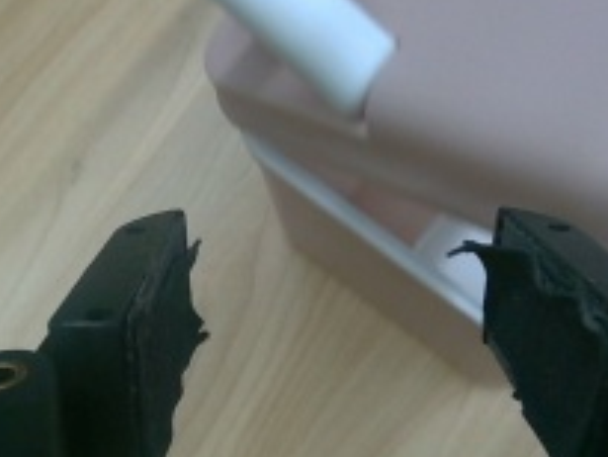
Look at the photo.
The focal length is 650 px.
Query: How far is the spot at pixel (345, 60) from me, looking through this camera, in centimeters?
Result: It's 13.5 centimeters away.
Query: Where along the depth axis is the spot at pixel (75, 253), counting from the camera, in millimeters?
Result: The camera is 336 millimeters from the spot at pixel (75, 253).
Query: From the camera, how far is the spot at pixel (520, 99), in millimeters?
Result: Its depth is about 124 millimeters.
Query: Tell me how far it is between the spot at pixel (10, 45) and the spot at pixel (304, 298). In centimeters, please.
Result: My estimate is 22.3 centimeters.
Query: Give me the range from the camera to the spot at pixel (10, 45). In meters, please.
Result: Close to 0.372 meters.
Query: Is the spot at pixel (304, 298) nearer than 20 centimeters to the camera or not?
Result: Nope.
